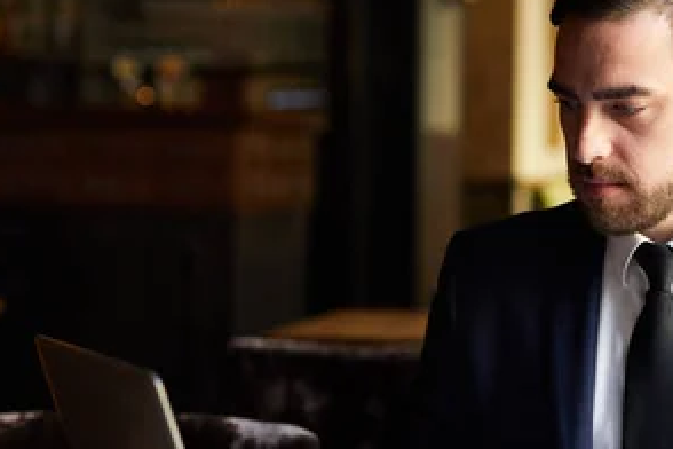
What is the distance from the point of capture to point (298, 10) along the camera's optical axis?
8.66m

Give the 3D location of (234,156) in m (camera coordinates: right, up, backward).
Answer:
(-0.43, 0.29, -6.98)

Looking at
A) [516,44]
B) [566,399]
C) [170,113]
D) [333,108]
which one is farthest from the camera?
[516,44]

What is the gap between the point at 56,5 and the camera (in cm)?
883

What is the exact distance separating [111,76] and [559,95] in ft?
23.8

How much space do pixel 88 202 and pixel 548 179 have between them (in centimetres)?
616

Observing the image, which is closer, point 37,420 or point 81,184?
point 37,420

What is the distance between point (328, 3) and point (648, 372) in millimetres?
6779

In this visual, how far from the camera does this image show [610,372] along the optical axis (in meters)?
1.89

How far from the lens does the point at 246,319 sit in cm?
716

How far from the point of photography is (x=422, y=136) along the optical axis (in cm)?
830

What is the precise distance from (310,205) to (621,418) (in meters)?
6.11

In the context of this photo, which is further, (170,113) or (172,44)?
(172,44)

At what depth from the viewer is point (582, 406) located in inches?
73.6

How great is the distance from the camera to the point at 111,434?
55.2 inches

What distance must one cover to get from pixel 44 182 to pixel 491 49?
16.3 ft

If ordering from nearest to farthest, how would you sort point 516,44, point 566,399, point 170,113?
point 566,399 → point 170,113 → point 516,44

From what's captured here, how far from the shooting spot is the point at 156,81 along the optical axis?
27.5 feet

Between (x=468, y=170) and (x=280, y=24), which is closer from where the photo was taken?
(x=280, y=24)

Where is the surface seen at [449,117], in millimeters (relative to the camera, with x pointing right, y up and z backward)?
(611, 575, -8816)

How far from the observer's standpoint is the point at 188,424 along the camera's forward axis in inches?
82.5

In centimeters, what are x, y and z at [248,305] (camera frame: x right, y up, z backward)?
(-38, -35, -719)

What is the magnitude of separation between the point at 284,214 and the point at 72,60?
1.80 m
